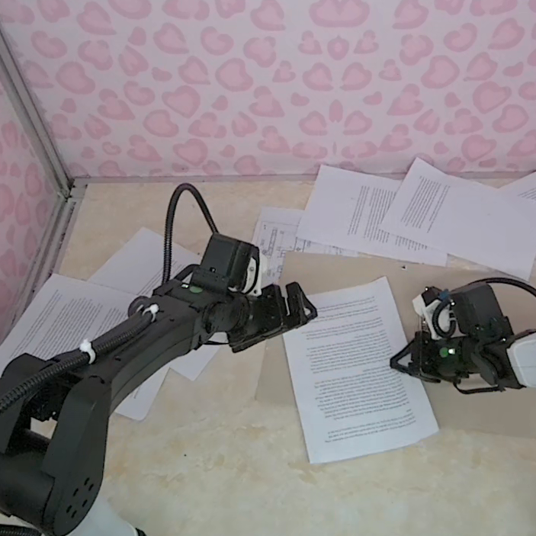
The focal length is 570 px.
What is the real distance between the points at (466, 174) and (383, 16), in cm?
42.9
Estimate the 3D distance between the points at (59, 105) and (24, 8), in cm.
20.3
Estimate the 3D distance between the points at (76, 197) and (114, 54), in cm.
35.6
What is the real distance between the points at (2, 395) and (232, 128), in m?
0.786
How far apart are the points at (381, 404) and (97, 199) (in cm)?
72.6
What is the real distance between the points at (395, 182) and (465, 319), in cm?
48.1
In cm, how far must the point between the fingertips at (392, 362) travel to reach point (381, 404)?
7.5
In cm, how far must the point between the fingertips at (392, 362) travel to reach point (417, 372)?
11.0
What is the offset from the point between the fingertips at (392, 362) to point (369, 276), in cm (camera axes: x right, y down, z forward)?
-2.7, -13.5, 10.7
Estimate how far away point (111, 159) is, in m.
1.232
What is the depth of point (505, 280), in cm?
91.9
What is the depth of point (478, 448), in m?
0.867
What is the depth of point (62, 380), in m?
0.491
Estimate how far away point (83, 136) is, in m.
1.186
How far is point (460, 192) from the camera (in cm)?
120.9
